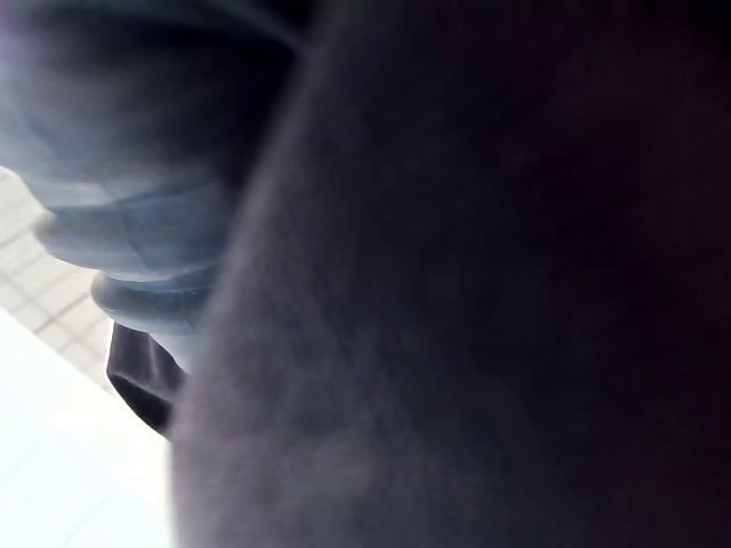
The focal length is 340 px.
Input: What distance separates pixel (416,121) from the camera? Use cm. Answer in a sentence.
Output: Pixel (416,121) sits 5.1 cm from the camera.
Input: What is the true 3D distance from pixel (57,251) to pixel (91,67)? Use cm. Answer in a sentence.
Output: The actual distance between pixel (57,251) and pixel (91,67) is close to 5.0 cm.
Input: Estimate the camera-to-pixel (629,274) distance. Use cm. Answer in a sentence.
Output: The distance from the camera to pixel (629,274) is 4.7 cm.
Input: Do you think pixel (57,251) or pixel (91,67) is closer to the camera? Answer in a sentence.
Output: Looking at pixel (57,251) and pixel (91,67), the camera sits closer to pixel (91,67).
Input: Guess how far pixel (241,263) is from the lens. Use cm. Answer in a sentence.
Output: The camera is separated from pixel (241,263) by 6.3 cm.
